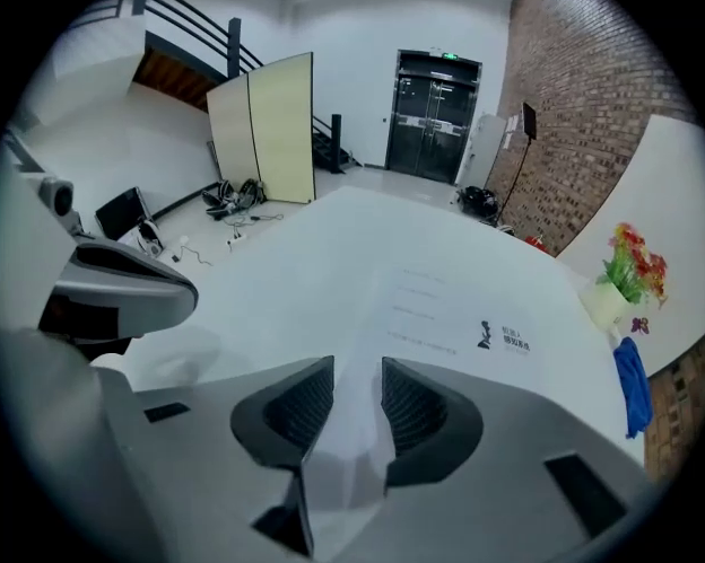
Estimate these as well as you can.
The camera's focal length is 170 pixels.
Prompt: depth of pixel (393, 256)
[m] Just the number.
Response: 0.219

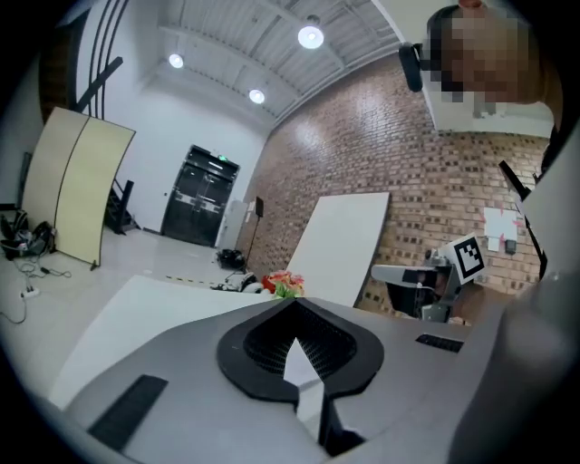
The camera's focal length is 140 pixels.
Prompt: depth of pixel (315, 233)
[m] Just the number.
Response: 1.552

